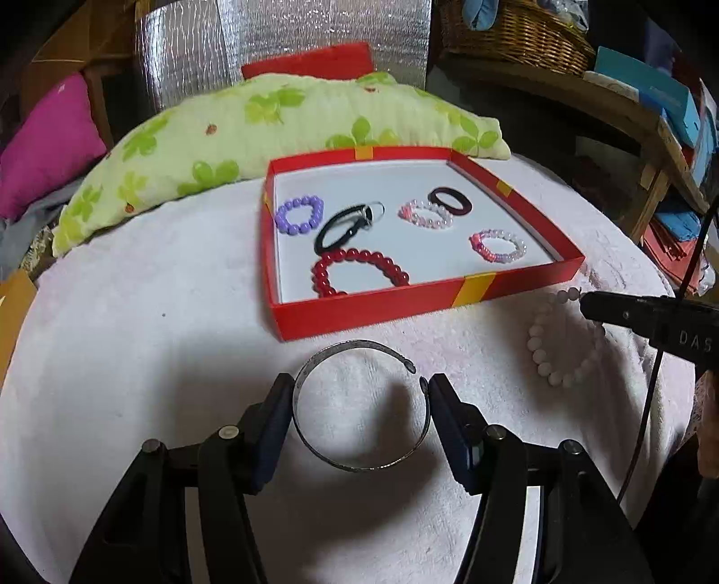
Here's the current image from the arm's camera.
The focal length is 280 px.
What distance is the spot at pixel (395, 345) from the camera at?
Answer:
16.4 cm
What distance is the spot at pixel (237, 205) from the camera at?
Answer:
29.3 cm
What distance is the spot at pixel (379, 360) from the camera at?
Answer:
15.7 cm
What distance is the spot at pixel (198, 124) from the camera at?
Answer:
29.4 cm
